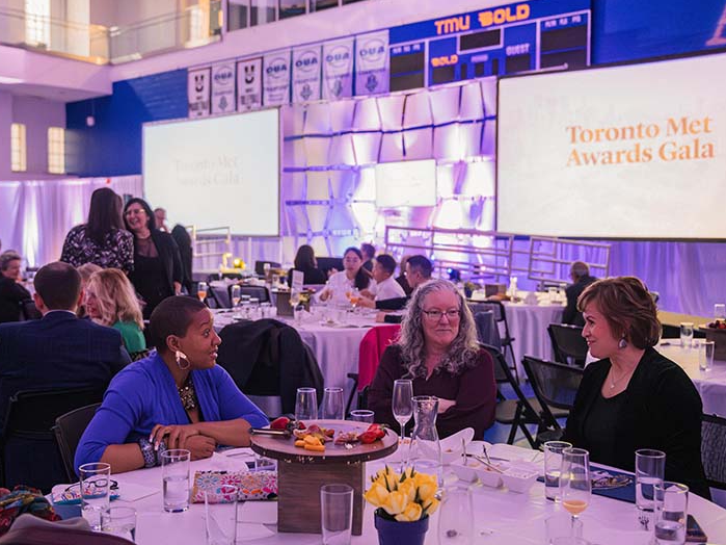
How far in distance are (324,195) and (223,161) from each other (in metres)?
2.34

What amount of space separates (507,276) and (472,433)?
31.3ft

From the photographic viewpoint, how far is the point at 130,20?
2017 centimetres

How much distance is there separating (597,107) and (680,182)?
1469 mm

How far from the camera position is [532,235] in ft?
37.2

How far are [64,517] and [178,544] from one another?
263 mm

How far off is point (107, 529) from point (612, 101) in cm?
985

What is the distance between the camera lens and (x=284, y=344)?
4.67 metres

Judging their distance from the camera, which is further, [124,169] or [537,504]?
[124,169]

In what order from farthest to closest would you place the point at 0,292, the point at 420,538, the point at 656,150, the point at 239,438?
the point at 656,150 → the point at 0,292 → the point at 239,438 → the point at 420,538

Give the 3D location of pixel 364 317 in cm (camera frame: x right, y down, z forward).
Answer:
(1, 36, 658)

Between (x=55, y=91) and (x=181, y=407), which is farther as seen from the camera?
(x=55, y=91)

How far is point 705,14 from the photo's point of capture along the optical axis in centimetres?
1023

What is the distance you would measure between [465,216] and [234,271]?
3730mm

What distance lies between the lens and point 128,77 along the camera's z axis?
18.7 meters

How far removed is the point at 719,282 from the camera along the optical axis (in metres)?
10.5

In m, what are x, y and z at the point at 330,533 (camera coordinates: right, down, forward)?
(-0.07, 0.54, 1.70)

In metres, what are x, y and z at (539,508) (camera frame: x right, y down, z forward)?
(0.45, 0.60, 2.09)

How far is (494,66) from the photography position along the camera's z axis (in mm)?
12126

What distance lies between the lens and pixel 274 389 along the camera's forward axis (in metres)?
4.80

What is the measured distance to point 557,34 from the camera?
11.5 metres

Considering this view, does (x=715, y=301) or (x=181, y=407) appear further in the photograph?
(x=715, y=301)

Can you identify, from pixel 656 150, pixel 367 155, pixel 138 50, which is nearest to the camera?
pixel 656 150
